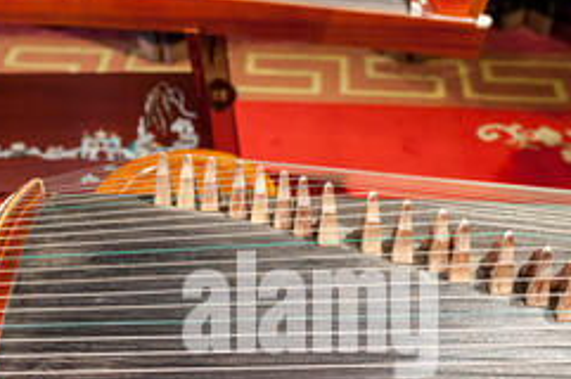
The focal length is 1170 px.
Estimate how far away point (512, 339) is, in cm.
92.6
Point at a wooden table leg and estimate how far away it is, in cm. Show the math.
Pixel: (214, 88)
Opposite edges: (202, 34), (233, 152)
Span in pixels = √((233 − 202)² + (152 − 34)²) = 122 px
True span ≈ 16.0 cm
Depth = focal length × true span ÷ span in pixels = 1170 × 16.0 ÷ 122 = 153.4 cm
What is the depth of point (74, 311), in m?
0.927
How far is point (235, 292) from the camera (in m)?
0.942
